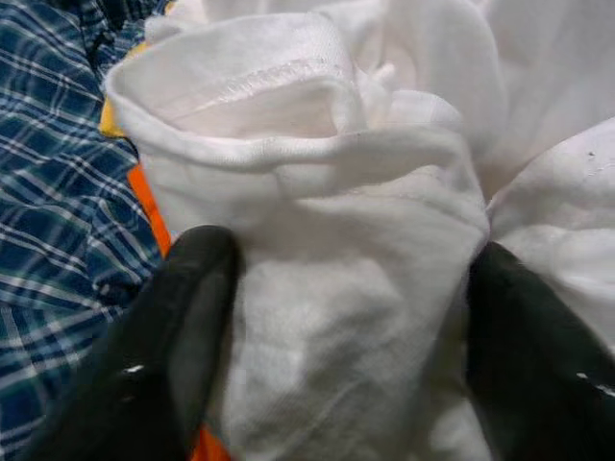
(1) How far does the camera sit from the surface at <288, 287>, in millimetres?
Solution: about 82 millimetres
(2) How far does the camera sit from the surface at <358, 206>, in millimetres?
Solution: about 75 millimetres
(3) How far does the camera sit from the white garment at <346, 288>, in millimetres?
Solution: about 77 millimetres
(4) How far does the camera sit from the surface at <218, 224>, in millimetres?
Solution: about 91 millimetres
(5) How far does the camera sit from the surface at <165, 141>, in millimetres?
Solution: about 88 millimetres
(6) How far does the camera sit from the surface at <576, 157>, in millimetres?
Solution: about 88 millimetres
